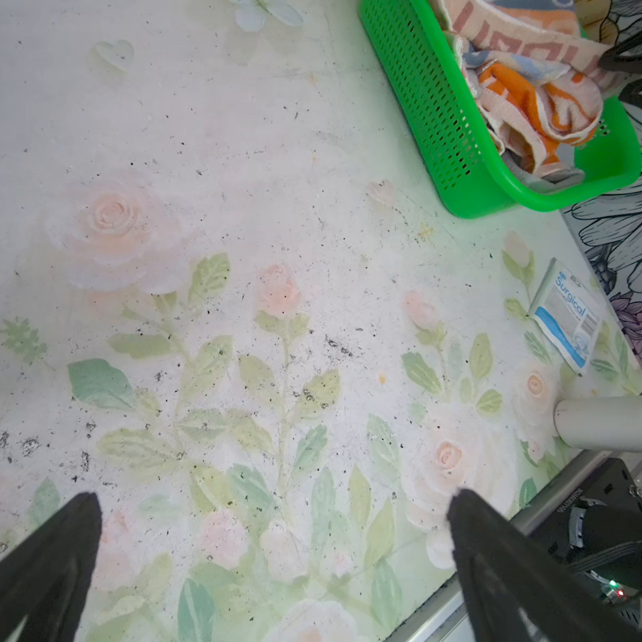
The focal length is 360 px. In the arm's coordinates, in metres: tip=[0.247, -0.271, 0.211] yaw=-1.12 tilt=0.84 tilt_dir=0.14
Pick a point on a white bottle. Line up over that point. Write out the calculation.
White bottle: at (634, 424)
Going straight down, the gripper lands at: (188, 467)
Offset right in the image ~ 0.398 m
Offset up in the image ~ 0.028 m
Image right, in the arm's axes = (cos(yaw), sin(yaw)) = (cos(-1.12), sin(-1.12)) = (0.436, -0.900)
Image up, in the arm's axes = (-sin(yaw), cos(yaw)) = (0.900, 0.436)
Move = offset right * image right + offset up * image up = 0.398 * (0.436, -0.900) + 0.028 * (0.900, 0.436) = (0.199, -0.346) m
Goal = tip + move = (0.247, -0.271) + (0.199, -0.346) = (0.446, -0.617) m
Length of the move = sqrt(0.199**2 + (-0.346)**2) = 0.399 m
Lined up before the move (within 0.02 m)? 0.399 >= 0.02, so no
